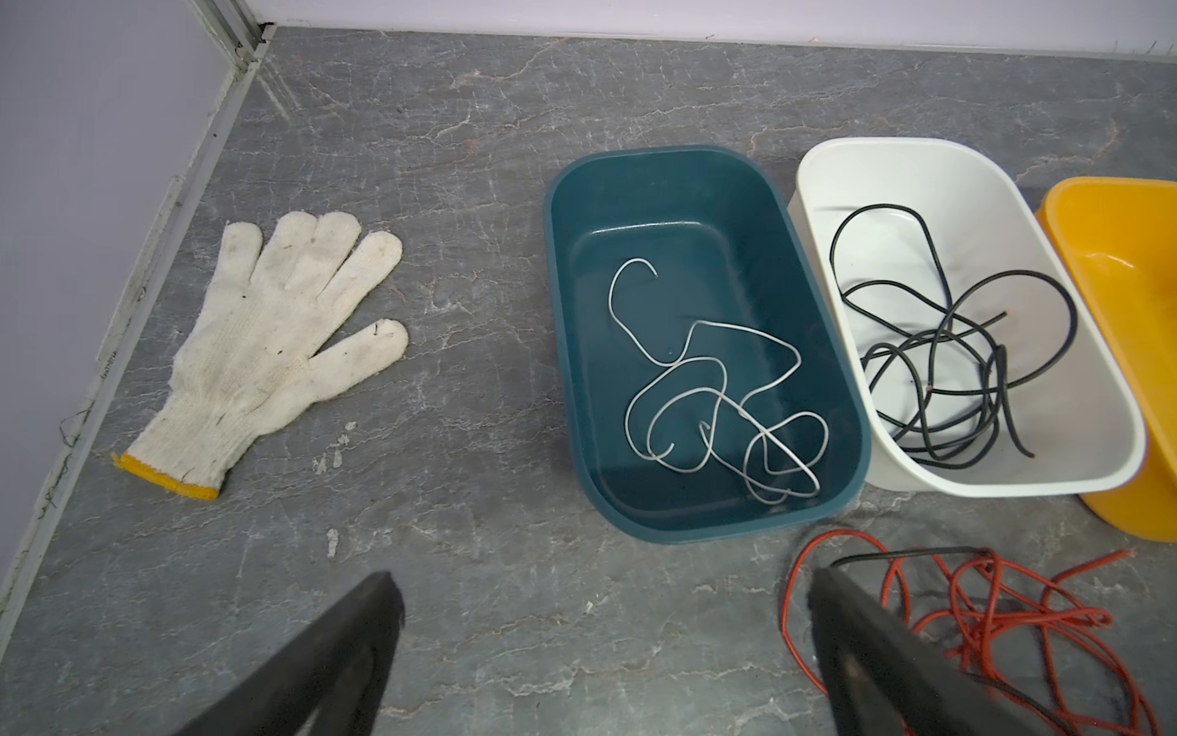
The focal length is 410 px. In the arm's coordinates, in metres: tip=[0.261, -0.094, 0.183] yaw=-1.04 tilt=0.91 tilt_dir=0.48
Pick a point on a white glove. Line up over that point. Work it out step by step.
White glove: pixel (273, 344)
Where the gripper would land: (574, 585)
Error right in the picture ≈ -0.213 m
Error up in the picture ≈ 0.145 m
Picture right, in the arm's axes = (cos(yaw), sin(yaw)) = (cos(-1.04), sin(-1.04)) = (0.506, -0.862)
Picture up, in the arm's axes = (-sin(yaw), cos(yaw)) = (0.862, 0.506)
Move = error right × picture right + error up × picture up = -0.213 × (0.506, -0.862) + 0.145 × (0.862, 0.506) = (0.017, 0.257) m
New position = tip + move = (0.261, -0.094) + (0.017, 0.257) = (0.278, 0.163) m
Distance to move = √(0.017² + 0.257²) = 0.258 m
Lined up already (within 0.02 m)? 0.258 ≥ 0.02, so no
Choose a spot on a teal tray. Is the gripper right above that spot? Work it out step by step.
Teal tray: pixel (669, 191)
Where the gripper would land: (574, 585)
Error right in the picture ≈ 0.070 m
Error up in the picture ≈ 0.258 m
Picture right, in the arm's axes = (cos(yaw), sin(yaw)) = (cos(-1.04), sin(-1.04)) = (0.506, -0.862)
Picture up, in the arm's axes = (-sin(yaw), cos(yaw)) = (0.862, 0.506)
Move = error right × picture right + error up × picture up = 0.070 × (0.506, -0.862) + 0.258 × (0.862, 0.506) = (0.258, 0.070) m
New position = tip + move = (0.261, -0.094) + (0.258, 0.070) = (0.519, -0.024) m
Distance to move = √(0.258² + 0.070²) = 0.267 m
Lined up (within 0.02 m)? 0.267 ≥ 0.02, so no
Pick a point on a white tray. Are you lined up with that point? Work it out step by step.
White tray: pixel (892, 166)
Where the gripper would land: (574, 585)
Error right in the picture ≈ 0.247 m
Error up in the picture ≈ 0.274 m
Picture right, in the arm's axes = (cos(yaw), sin(yaw)) = (cos(-1.04), sin(-1.04)) = (0.506, -0.862)
Picture up, in the arm's axes = (-sin(yaw), cos(yaw)) = (0.862, 0.506)
Move = error right × picture right + error up × picture up = 0.247 × (0.506, -0.862) + 0.274 × (0.862, 0.506) = (0.361, -0.074) m
New position = tip + move = (0.261, -0.094) + (0.361, -0.074) = (0.622, -0.168) m
Distance to move = √(0.361² + (-0.074)²) = 0.369 m
Lined up (within 0.02 m)? 0.369 ≥ 0.02, so no
